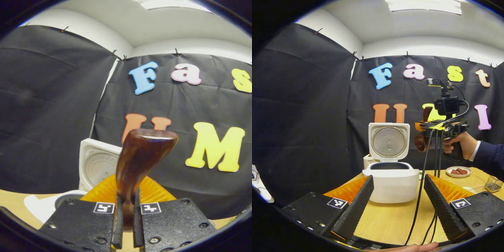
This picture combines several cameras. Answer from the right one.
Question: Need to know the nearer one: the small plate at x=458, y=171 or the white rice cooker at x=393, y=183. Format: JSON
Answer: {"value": "white rice cooker"}

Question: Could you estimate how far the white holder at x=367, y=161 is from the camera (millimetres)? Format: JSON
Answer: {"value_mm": 652}

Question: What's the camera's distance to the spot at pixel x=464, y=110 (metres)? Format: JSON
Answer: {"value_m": 0.760}

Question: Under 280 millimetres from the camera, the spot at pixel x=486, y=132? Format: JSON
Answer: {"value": false}

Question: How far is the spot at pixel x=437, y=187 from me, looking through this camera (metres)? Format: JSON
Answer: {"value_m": 0.092}

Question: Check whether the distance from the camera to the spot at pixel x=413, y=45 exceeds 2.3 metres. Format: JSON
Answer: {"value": false}

